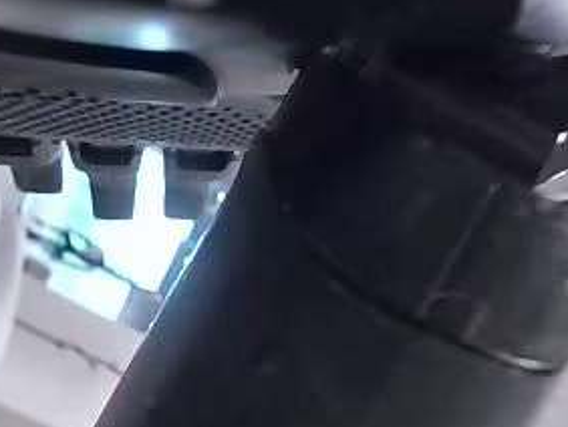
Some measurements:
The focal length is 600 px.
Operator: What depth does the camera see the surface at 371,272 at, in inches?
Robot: 2 inches
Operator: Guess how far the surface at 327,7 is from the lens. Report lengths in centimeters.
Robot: 6 centimeters
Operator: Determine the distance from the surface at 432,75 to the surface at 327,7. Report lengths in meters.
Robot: 0.01 meters
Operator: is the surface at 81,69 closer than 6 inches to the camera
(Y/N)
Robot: Y
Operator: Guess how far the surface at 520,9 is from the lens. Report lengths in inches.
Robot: 2 inches
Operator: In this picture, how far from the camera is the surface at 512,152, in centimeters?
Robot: 6 centimeters
